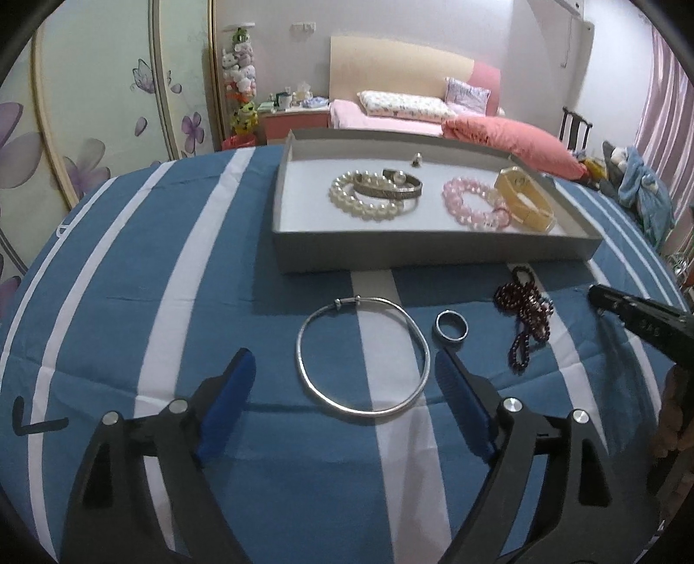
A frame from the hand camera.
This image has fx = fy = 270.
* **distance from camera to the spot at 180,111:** 41.8 inches
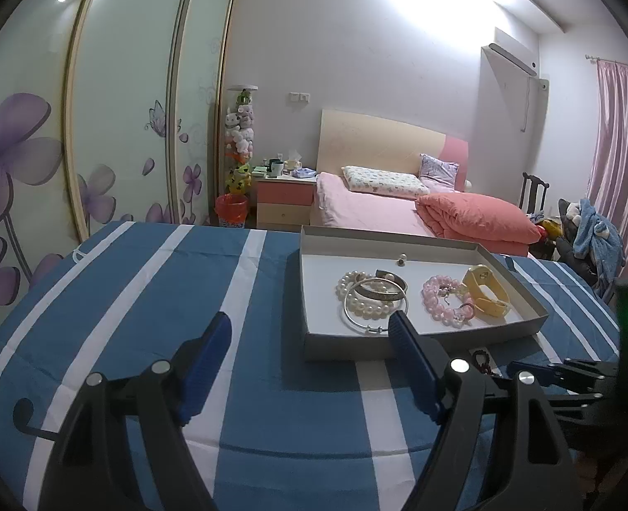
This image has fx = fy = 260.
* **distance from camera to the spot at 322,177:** 78.2 inches
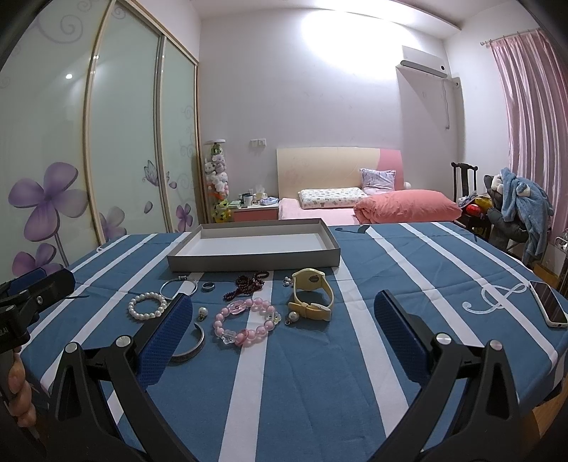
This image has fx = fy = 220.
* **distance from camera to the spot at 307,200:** 79.1 inches
